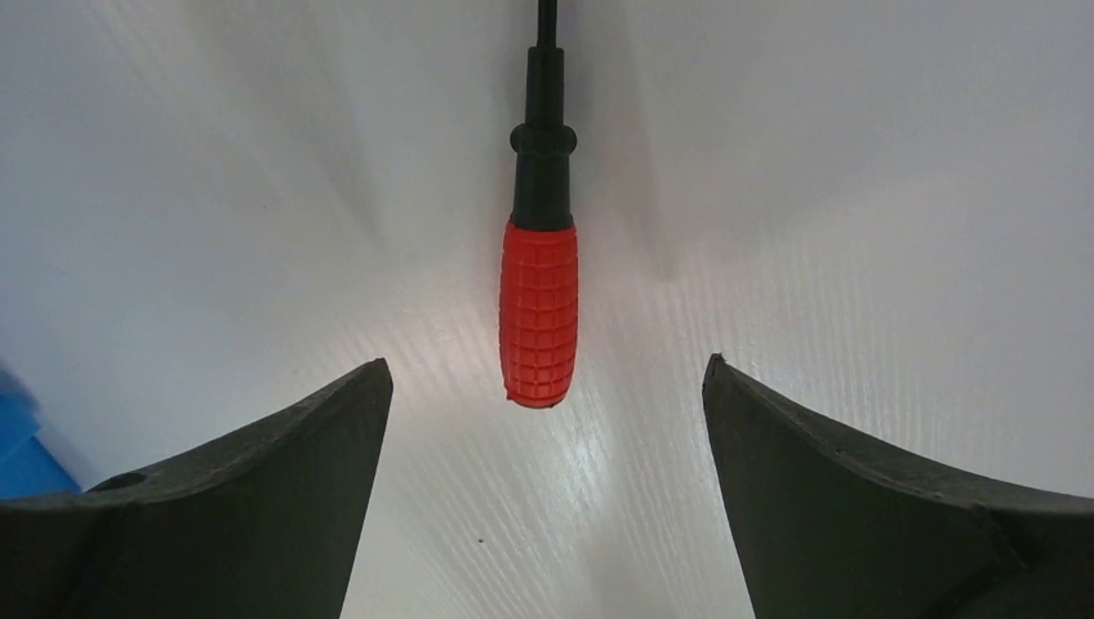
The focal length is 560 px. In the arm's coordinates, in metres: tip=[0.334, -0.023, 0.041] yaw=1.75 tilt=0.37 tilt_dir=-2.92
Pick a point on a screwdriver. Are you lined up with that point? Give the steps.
Screwdriver: pixel (538, 311)
Where the gripper would land: (546, 357)
Offset right in the picture ≈ -0.003 m
Offset up in the picture ≈ 0.014 m
Picture right, in the arm's axes = (cos(yaw), sin(yaw)) = (cos(1.75), sin(1.75)) = (-0.178, 0.984)
Picture up, in the arm's axes = (-sin(yaw), cos(yaw)) = (-0.984, -0.178)
Move = offset right · picture right + offset up · picture up = -0.003 · (-0.178, 0.984) + 0.014 · (-0.984, -0.178) = (-0.013, -0.005) m
Goal = tip + move = (0.334, -0.023) + (-0.013, -0.005) = (0.321, -0.028) m
Length of the move = √((-0.013)² + (-0.005)²) = 0.014 m
Lined up (within 0.02 m)? 0.014 < 0.02, so yes
